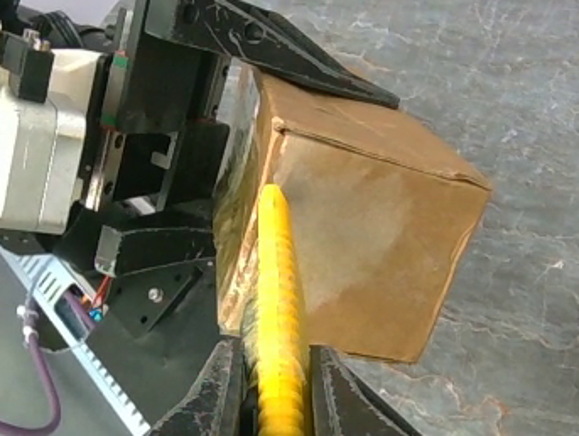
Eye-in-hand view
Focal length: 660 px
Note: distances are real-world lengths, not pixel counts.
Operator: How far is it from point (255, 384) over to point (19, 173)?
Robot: 5.3 inches
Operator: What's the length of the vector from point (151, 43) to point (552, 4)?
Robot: 12.4 inches
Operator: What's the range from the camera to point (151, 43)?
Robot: 9.8 inches
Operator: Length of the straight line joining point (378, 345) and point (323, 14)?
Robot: 15.3 inches
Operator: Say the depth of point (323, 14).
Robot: 21.8 inches
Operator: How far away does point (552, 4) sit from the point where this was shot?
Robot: 17.8 inches
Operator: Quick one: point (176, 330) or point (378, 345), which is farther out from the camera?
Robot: point (176, 330)
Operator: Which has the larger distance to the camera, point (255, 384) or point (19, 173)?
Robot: point (19, 173)
